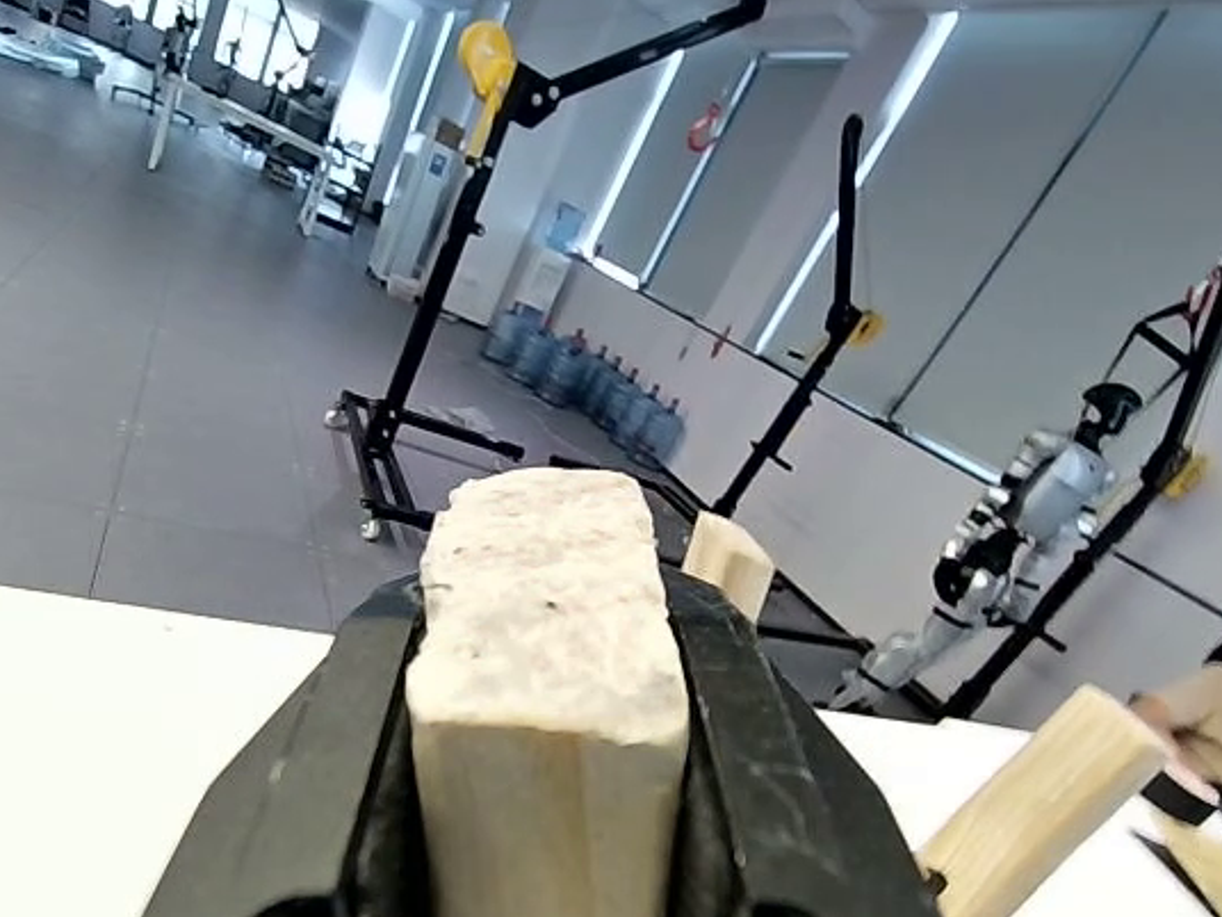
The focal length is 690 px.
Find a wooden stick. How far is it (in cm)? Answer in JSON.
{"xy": [546, 680], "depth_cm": 6.2}
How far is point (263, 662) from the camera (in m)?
0.423
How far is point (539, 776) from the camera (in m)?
0.060
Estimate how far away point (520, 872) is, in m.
0.064
